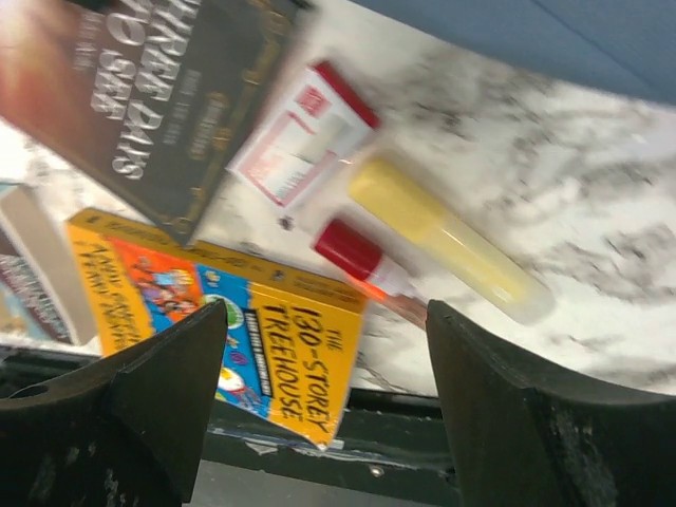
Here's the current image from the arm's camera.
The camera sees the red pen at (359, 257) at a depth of 0.21 meters.
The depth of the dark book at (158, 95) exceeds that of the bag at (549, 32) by 0.05 meters.
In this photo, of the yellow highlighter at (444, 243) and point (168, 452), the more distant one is the yellow highlighter at (444, 243).
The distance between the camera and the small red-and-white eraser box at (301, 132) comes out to 0.18 meters.
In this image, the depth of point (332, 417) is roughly 0.29 meters.
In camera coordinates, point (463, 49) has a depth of 0.16 meters.
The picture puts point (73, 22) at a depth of 0.19 meters.
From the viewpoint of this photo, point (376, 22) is 0.16 meters away.
